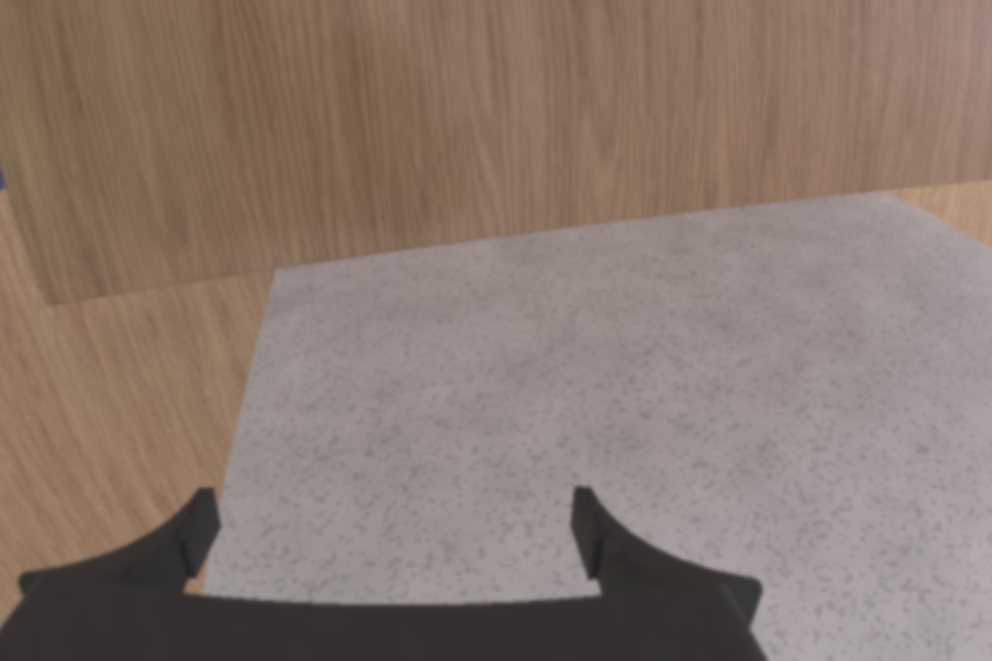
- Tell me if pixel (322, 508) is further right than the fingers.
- No.
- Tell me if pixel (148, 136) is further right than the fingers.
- No.
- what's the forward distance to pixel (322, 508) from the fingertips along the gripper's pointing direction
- About 30.4 centimetres.
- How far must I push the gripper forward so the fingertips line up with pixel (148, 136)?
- About 11.8 centimetres.
